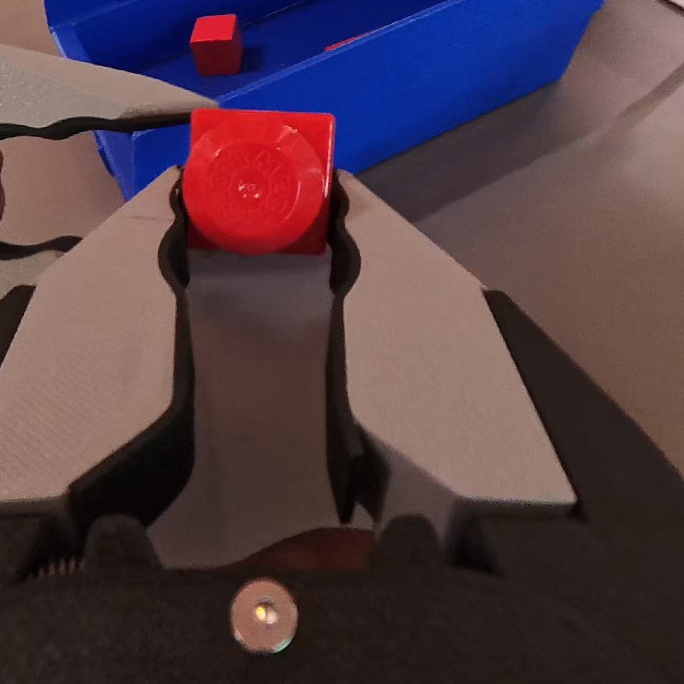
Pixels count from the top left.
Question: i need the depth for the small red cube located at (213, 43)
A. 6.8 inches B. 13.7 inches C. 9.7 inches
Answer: B. 13.7 inches

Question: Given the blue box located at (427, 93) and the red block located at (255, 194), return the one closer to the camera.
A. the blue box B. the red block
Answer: B. the red block

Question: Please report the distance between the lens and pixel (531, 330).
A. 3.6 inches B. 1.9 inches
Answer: A. 3.6 inches

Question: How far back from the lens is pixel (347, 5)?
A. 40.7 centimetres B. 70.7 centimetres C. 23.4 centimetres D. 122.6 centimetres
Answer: A. 40.7 centimetres

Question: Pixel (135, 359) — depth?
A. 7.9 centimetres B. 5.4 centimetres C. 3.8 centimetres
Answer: A. 7.9 centimetres

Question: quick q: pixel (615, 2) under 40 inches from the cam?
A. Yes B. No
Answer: A. Yes

